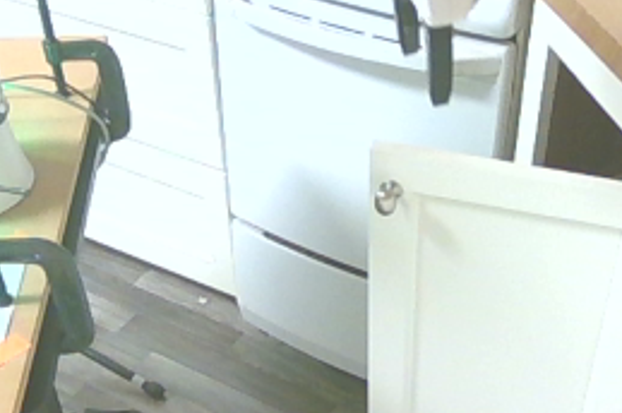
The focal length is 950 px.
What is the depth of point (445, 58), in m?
0.825
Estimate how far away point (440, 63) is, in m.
0.828
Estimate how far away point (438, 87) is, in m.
0.847
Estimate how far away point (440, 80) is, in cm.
84.2
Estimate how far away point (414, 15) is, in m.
0.898
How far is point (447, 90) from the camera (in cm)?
85.3
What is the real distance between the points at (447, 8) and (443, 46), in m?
0.073
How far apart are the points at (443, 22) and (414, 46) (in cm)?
12.4
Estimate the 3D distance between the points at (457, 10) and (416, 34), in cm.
16.7
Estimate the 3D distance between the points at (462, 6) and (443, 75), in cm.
10.2
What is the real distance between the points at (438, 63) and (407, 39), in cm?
9.6
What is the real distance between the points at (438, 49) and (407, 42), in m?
0.104
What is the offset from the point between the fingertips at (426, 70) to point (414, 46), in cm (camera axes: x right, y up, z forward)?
-1.1, 2.8, 2.8
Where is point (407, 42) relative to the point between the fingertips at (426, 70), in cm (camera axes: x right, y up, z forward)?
-1.8, 3.1, 2.3
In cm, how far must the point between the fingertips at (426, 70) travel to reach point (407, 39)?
4.4
